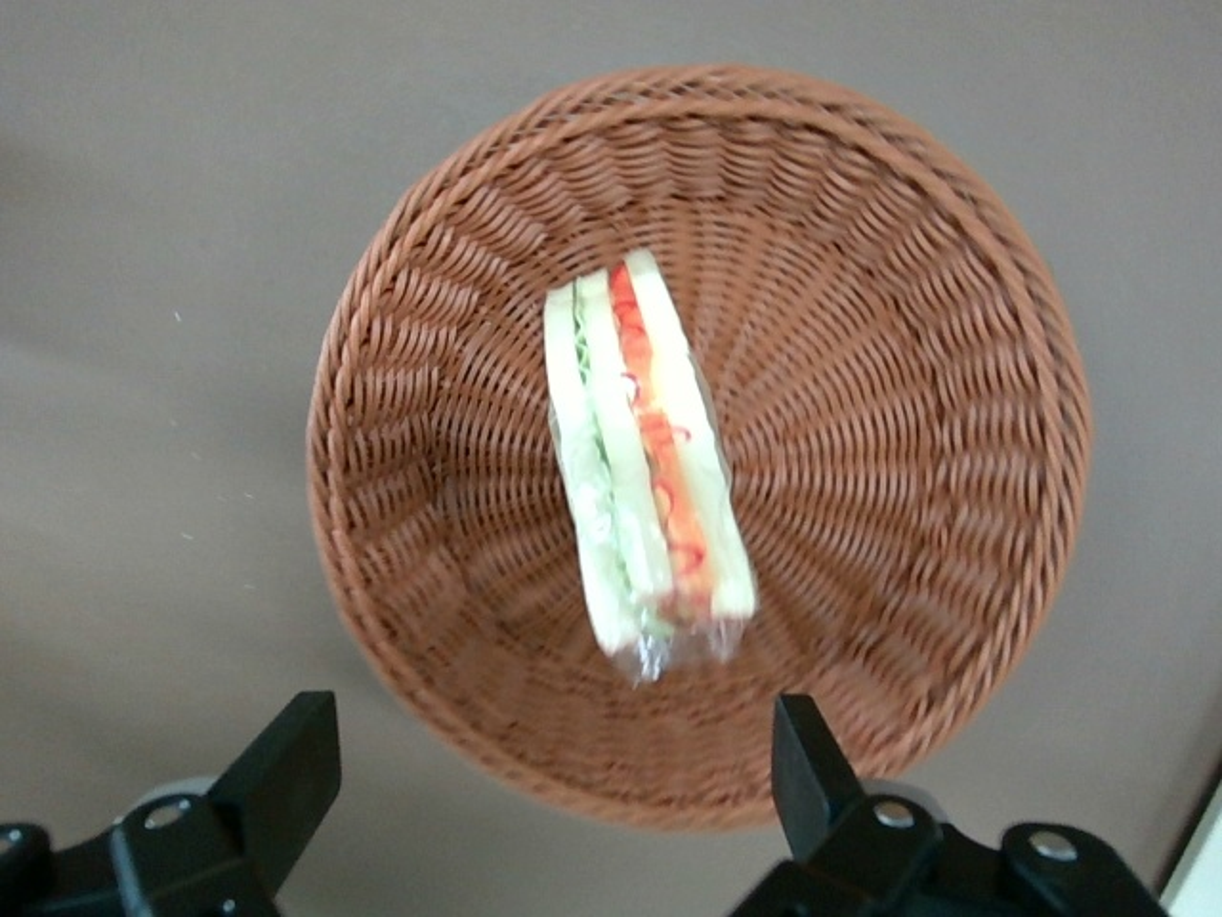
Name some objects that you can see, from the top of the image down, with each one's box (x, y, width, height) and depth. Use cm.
brown wicker basket: [309, 67, 781, 762], 30.6 cm
wrapped sandwich: [544, 250, 212, 430], 21.1 cm

